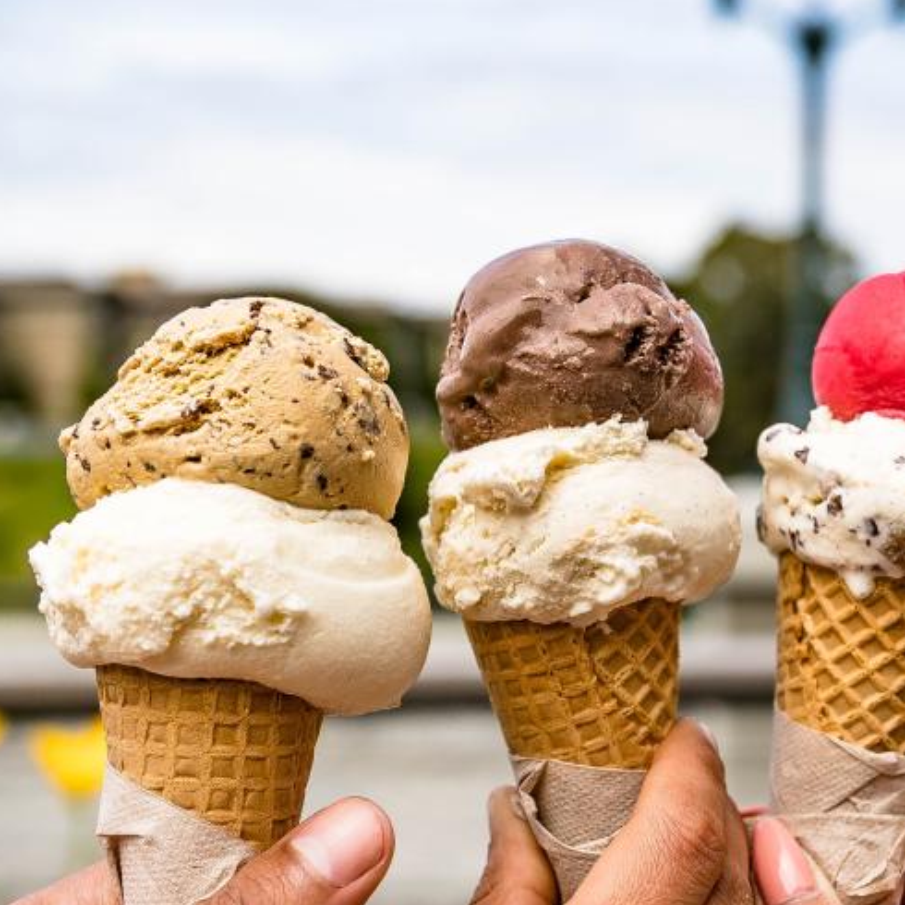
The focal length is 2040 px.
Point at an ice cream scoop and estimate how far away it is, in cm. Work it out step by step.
Position in the image: (239, 595)
Opposite edges: (28, 555), (431, 625)
Size in the image = √((431 − 28)² + (625 − 555)²) = 409 px
Actual size ≈ 8.0 cm
Depth = focal length × actual size / size in the image = 2040 × 8.0 / 409 = 39.9 cm
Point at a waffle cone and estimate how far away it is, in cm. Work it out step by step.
Position in the image: (213, 747)
Opposite edges: (98, 699), (303, 785)
Size in the image = √((303 − 98)² + (785 − 699)²) = 222 px
Actual size ≈ 4.6 cm
Depth = focal length × actual size / size in the image = 2040 × 4.6 / 222 = 42.3 cm
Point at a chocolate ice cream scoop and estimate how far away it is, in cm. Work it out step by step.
Position in the image: (575, 349)
Opposite edges: (446, 346), (711, 349)
Size in the image = √((711 − 446)² + (349 − 346)²) = 265 px
Actual size ≈ 5.6 cm
Depth = focal length × actual size / size in the image = 2040 × 5.6 / 265 = 43.1 cm
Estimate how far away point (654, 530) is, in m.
0.419
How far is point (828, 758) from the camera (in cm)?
45.5
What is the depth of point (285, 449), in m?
0.403
